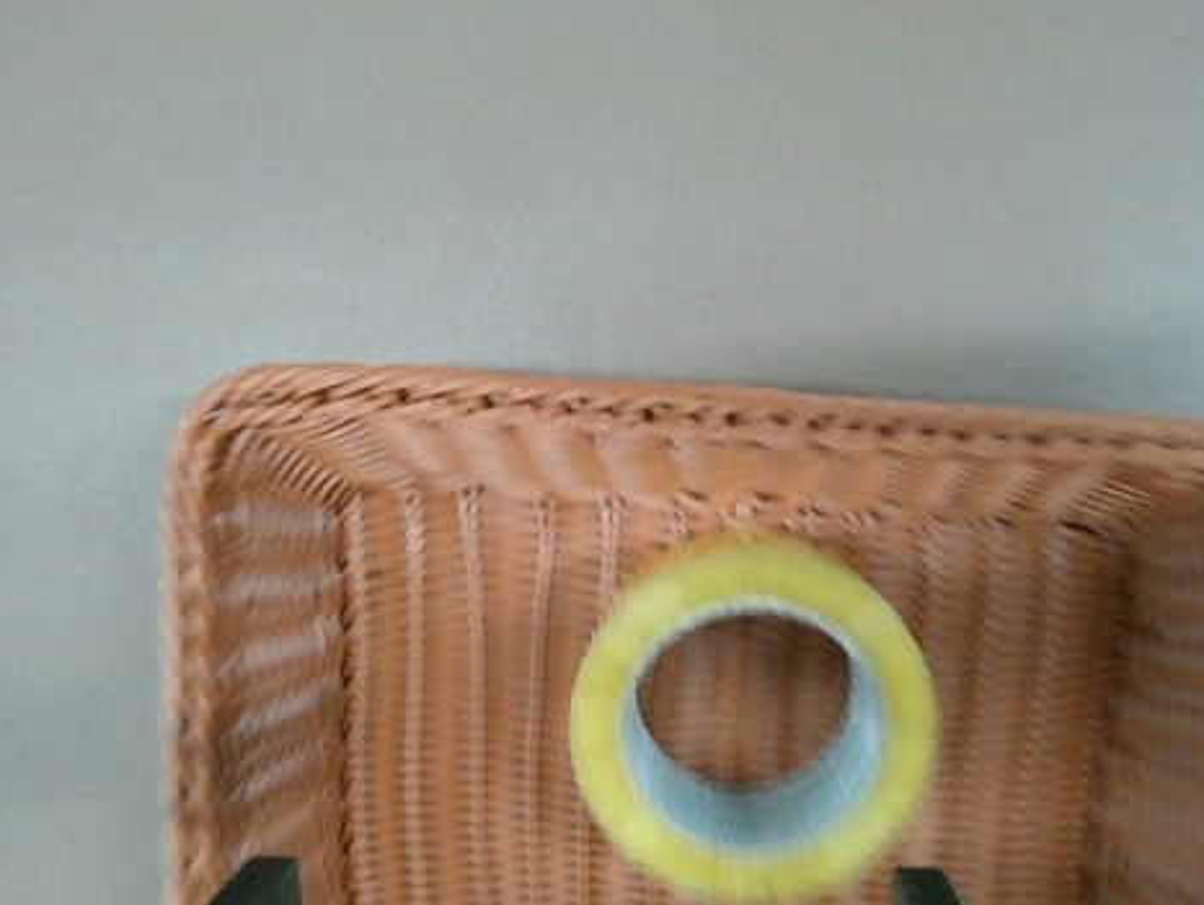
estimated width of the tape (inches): 4.4
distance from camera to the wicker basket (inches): 13.6
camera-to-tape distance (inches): 12.4
